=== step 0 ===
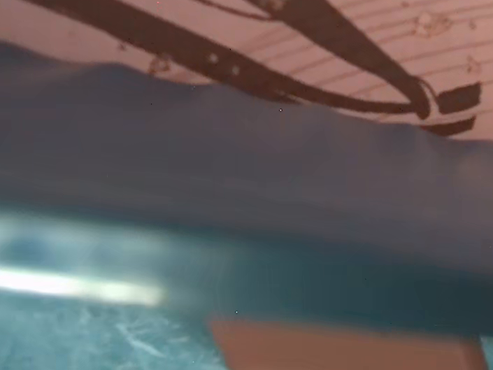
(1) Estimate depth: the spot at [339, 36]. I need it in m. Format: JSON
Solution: {"estimate_m": 0.084}
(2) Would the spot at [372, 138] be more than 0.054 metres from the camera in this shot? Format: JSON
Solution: {"estimate": true}
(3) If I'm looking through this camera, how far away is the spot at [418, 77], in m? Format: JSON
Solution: {"estimate_m": 0.084}
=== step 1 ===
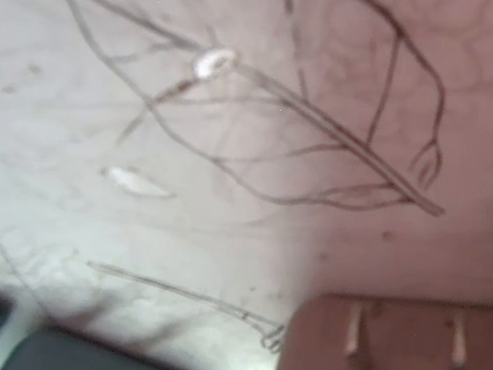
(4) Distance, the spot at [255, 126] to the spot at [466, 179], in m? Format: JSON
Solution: {"estimate_m": 0.028}
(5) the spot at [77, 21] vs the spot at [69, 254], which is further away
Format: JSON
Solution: {"estimate": "spot at [69, 254]"}
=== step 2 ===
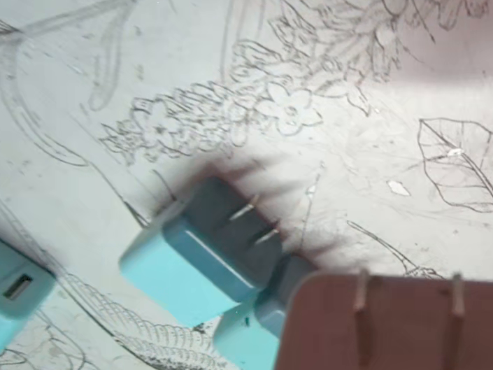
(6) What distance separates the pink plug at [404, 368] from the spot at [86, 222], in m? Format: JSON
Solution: {"estimate_m": 0.188}
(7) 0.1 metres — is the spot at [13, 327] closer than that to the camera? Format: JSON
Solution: {"estimate": false}
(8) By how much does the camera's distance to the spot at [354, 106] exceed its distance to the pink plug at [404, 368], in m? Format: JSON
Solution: {"estimate_m": 0.087}
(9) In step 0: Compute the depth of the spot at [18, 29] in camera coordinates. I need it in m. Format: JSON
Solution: {"estimate_m": 0.093}
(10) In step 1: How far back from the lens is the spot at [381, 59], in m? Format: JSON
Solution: {"estimate_m": 0.050}
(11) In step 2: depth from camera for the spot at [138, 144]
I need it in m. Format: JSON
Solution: {"estimate_m": 0.201}
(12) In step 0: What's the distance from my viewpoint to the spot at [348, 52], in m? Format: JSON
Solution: {"estimate_m": 0.085}
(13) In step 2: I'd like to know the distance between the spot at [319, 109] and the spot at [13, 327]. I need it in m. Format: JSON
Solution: {"estimate_m": 0.165}
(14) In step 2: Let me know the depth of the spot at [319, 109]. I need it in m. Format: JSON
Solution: {"estimate_m": 0.163}
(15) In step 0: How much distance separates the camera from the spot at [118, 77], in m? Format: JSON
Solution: {"estimate_m": 0.093}
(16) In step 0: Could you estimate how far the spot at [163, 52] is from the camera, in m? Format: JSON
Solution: {"estimate_m": 0.091}
